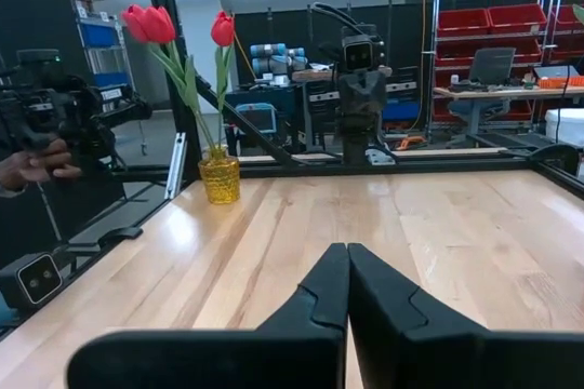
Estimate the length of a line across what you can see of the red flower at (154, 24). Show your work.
Physical size: about 5.7 cm
Opposite edges: (126, 23), (172, 25)
Size in the image = sqrt((172 - 126)^2 + (25 - 23)^2) = 46 px
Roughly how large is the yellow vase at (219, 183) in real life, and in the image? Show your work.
Physical size: about 8.7 cm
Opposite edges: (218, 156), (221, 203)
Size in the image = sqrt((221 - 218)^2 + (203 - 156)^2) = 47 px
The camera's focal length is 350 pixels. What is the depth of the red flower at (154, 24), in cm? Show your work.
Distance from the camera = focal length * physical size / size in the image = 350 * 5.7 / 46 = 43.4 cm
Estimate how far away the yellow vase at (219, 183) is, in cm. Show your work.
Distance from the camera = focal length * physical size / size in the image = 350 * 8.7 / 47 = 64.8 cm
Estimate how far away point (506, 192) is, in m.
0.61
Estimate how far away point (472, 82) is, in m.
3.38
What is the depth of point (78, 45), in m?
2.65
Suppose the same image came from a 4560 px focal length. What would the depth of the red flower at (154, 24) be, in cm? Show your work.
Distance from the camera = focal length * physical size / size in the image = 4560 * 5.7 / 46 = 565.0 cm
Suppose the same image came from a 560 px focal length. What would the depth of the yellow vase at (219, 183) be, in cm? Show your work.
Distance from the camera = focal length * physical size / size in the image = 560 * 8.7 / 47 = 103.7 cm
